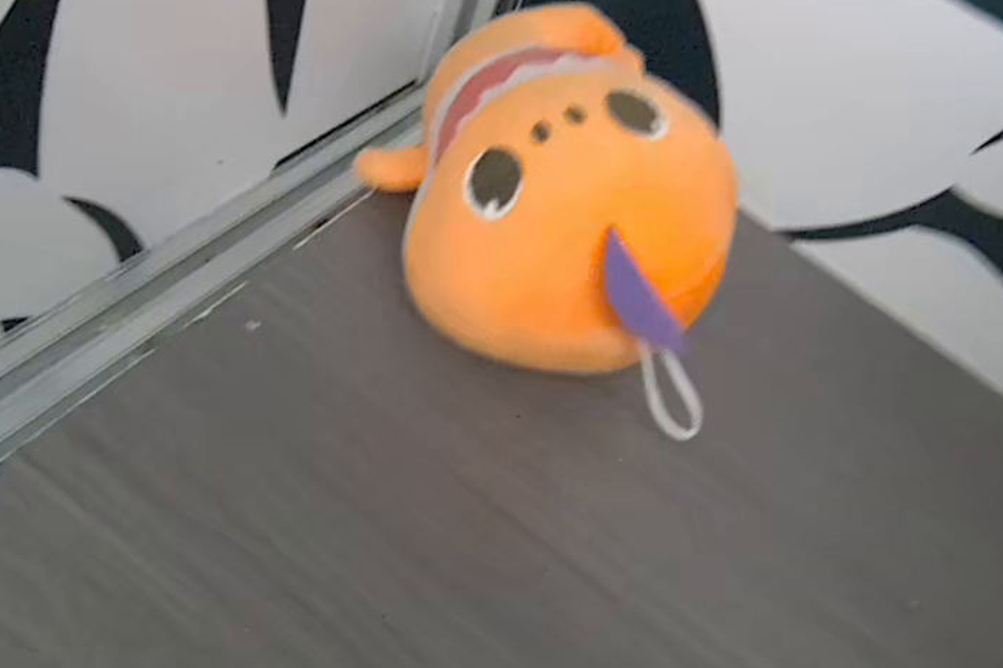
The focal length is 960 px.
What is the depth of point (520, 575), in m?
0.323
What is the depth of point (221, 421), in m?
0.323
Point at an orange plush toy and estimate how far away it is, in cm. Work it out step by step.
Pixel: (570, 175)
Opposite edges: (469, 348), (699, 112)
Apparent size = √((699 - 469)² + (348 - 112)²) = 330 px
Physical size ≈ 11.2 cm
Distance from the camera = focal length · physical size / apparent size = 960 · 11.2 / 330 = 32.6 cm
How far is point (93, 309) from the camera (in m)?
0.400
